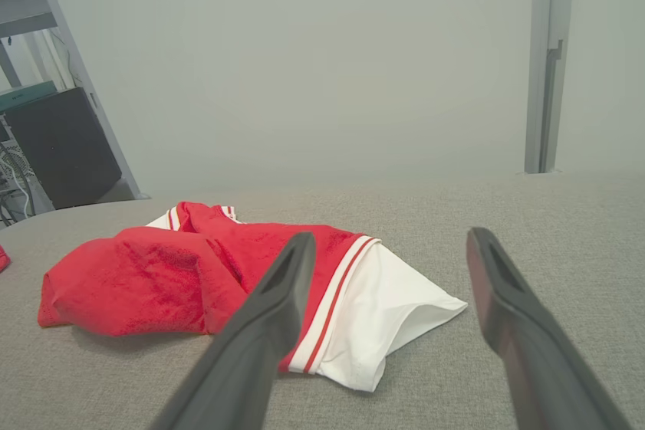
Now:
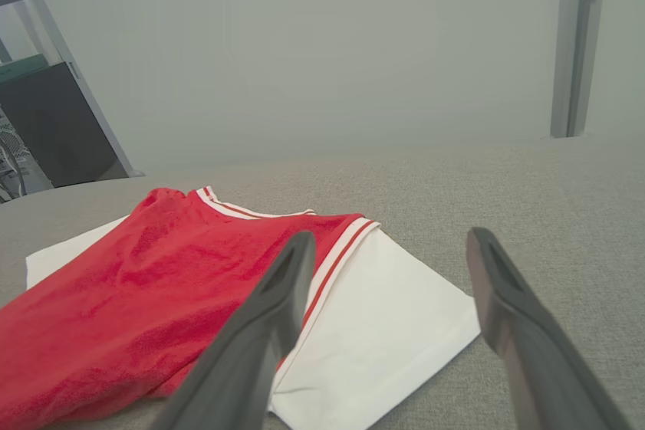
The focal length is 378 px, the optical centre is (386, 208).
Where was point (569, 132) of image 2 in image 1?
[541, 169]
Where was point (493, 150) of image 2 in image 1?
[469, 183]
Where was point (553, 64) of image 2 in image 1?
[526, 109]
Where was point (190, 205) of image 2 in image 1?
[215, 219]
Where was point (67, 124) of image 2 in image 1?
[71, 148]
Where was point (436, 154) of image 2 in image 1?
[421, 185]
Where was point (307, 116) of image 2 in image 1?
[308, 149]
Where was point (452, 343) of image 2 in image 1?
[428, 326]
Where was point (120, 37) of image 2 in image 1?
[140, 72]
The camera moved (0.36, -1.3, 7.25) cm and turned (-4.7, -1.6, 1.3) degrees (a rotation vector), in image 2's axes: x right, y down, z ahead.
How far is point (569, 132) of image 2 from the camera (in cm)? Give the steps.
In image 1: (541, 169)
Lens distortion: small
Corrected for the turn = (541, 169) rotated by (4.7, 1.6, -1.3) degrees = (554, 133)
Disparity in x = 554 - 569 = -15 px
Pixels from centre = 554 - 386 = 168 px
Depth = (focal length * move right - pixels from centre * move ahead) / disparity = (378 * 0.36 - 168 * 7.25) / (-15) = (136.08 - 1218) / (-15) = -1081.92 / (-15) = 72.1 cm
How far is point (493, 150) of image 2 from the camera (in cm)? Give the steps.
In image 1: (469, 183)
Lens distortion: small
Corrected for the turn = (469, 183) rotated by (4.7, 1.6, -1.3) degrees = (480, 149)
Disparity in x = 480 - 493 = -13 px
Pixels from centre = 480 - 386 = 94 px
Depth = (focal length * move right - pixels from centre * move ahead) / disparity = (378 * 0.36 - 94 * 7.25) / (-13) = (136.08 - 681.5) / (-13) = -545.42 / (-13) = 42.0 cm
